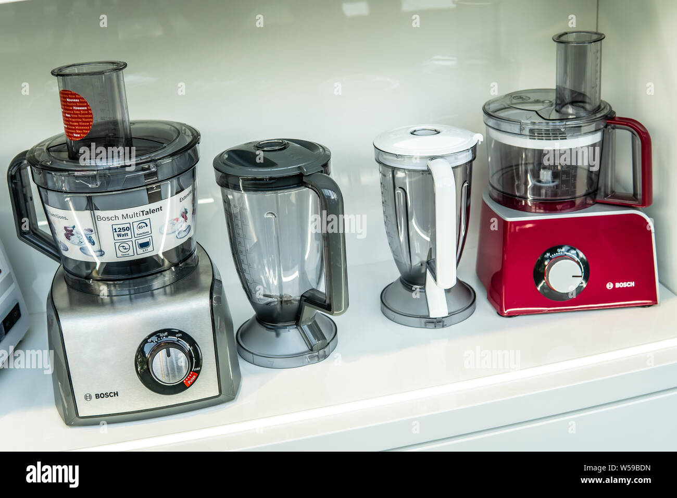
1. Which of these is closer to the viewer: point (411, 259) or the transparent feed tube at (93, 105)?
Looks like the transparent feed tube at (93, 105).
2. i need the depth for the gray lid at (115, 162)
That's 111.3 centimeters.
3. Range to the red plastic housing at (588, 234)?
130.5 centimeters or so.
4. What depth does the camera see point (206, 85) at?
About 134.8 centimeters.
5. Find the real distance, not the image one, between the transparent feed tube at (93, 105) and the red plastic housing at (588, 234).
Straight line: 65.1 centimeters.
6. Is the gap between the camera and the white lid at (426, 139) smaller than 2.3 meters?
yes
